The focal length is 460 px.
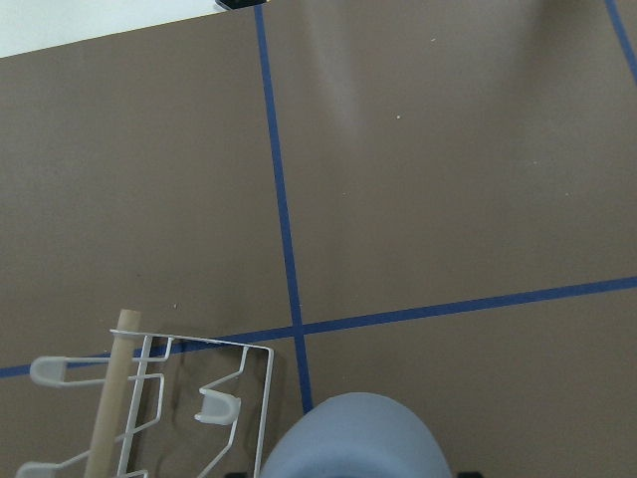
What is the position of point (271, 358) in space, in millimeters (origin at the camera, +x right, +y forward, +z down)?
(-47, 457, 116)

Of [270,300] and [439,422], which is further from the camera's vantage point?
[270,300]

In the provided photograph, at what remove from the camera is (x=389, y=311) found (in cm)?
45.8

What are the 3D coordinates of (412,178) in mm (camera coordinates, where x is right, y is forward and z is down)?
(100, 489, -66)

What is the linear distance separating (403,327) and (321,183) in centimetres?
17.4

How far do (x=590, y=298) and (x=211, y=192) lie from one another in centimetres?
40.0

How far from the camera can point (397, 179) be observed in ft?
1.611

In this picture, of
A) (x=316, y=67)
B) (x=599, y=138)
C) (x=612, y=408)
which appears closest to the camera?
(x=612, y=408)

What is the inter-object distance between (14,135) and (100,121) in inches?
4.44

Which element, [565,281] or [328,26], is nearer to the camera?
[565,281]

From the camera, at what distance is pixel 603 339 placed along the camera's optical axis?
1.400 feet

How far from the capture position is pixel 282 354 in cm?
46.0

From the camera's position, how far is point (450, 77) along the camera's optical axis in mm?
513

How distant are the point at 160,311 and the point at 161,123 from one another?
221 mm

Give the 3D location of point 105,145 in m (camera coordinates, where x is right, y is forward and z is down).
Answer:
(-0.253, 0.548, -0.113)

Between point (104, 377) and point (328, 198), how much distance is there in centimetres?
30.0

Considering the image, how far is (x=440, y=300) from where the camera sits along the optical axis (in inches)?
17.89

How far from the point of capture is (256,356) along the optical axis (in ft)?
1.513

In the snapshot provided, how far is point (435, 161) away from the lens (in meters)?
0.491

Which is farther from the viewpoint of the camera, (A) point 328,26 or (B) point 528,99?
(A) point 328,26

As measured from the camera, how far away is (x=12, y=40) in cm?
73.7

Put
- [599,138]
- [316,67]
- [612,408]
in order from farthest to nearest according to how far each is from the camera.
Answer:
1. [316,67]
2. [599,138]
3. [612,408]

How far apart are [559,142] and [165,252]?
0.433m
